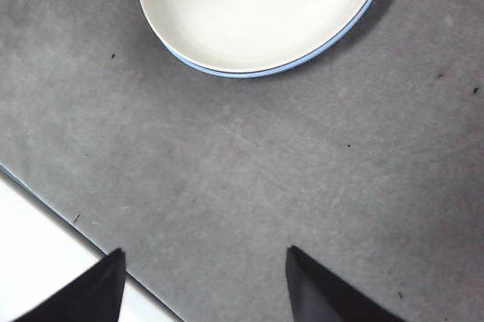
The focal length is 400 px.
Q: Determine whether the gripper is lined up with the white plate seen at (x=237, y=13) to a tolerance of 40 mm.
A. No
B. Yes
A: A
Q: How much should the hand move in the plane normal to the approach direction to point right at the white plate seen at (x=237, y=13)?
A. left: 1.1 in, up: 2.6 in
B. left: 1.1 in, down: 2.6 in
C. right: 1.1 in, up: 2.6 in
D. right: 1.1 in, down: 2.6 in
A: C
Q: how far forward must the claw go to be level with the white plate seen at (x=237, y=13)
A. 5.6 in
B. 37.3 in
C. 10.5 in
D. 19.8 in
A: C
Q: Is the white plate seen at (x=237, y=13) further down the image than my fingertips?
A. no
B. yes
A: A
